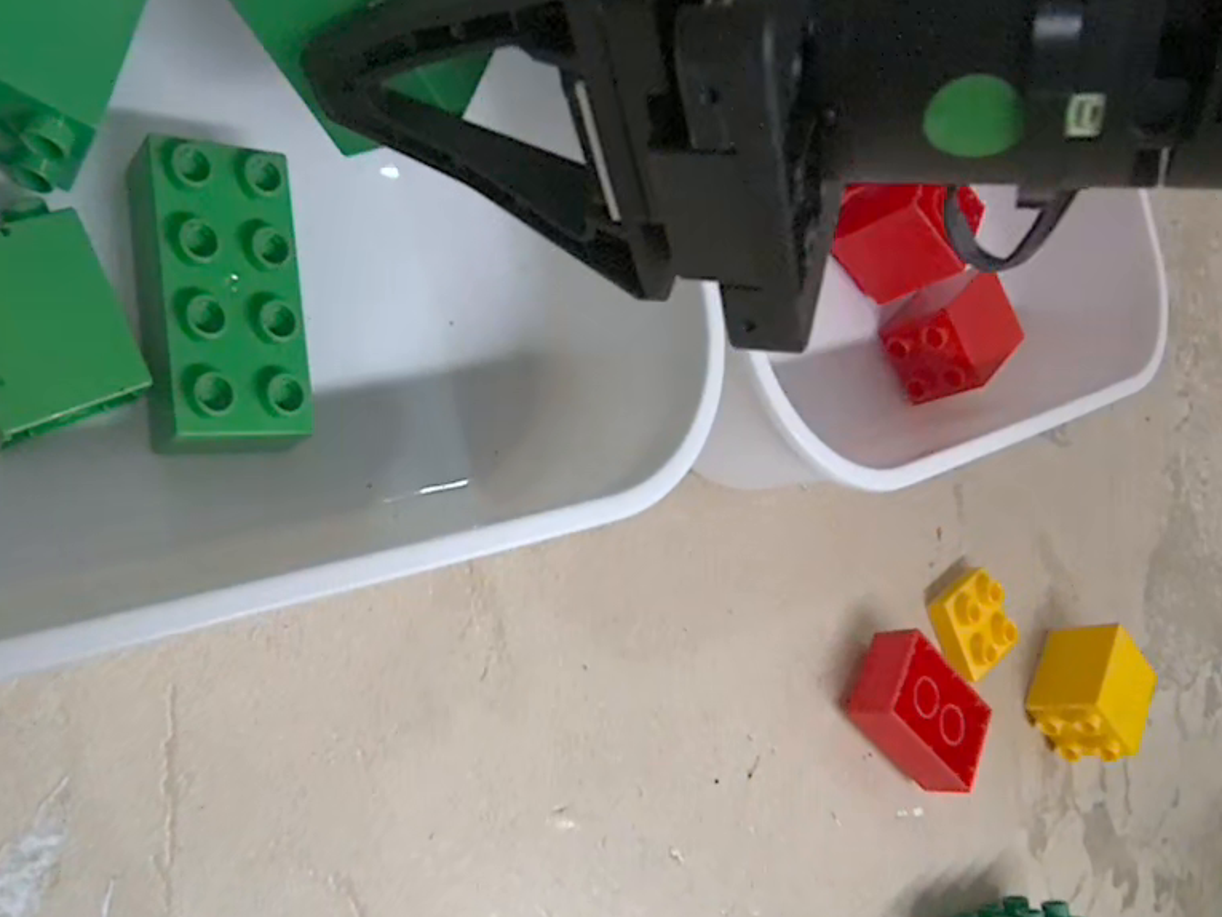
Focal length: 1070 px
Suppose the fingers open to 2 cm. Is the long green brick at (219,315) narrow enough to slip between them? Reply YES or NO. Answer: NO
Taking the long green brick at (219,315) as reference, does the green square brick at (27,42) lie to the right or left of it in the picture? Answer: Left
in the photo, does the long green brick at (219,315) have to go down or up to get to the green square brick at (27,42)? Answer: Up
